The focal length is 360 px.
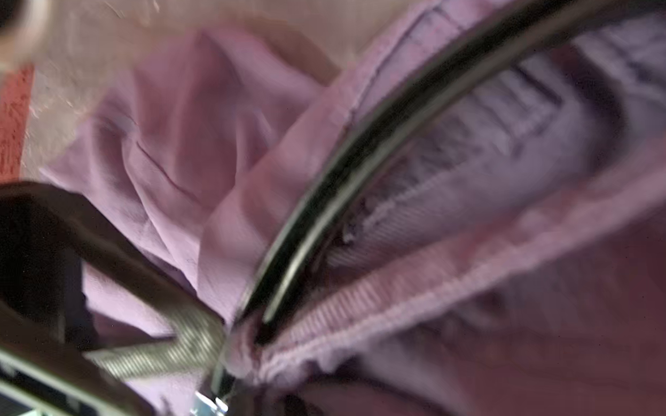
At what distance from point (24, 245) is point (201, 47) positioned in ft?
0.49

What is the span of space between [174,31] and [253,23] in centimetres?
8.3

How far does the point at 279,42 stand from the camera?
193mm

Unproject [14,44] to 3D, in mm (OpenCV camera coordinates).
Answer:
(-97, -47, 91)

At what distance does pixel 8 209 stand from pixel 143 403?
0.08 m

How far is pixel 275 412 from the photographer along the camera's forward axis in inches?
3.22

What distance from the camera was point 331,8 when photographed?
0.18m

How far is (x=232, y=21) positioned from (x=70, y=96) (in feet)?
0.87

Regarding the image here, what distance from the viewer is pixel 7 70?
0.09m

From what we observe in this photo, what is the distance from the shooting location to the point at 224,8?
0.21 metres

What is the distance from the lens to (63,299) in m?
0.12

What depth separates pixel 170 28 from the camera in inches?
9.71

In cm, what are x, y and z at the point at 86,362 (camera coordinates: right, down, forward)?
(-5.6, 3.3, 7.3)

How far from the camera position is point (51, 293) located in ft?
0.37

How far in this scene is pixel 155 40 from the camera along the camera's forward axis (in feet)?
0.84

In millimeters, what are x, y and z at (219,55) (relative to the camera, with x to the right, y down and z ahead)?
(-70, -86, 206)
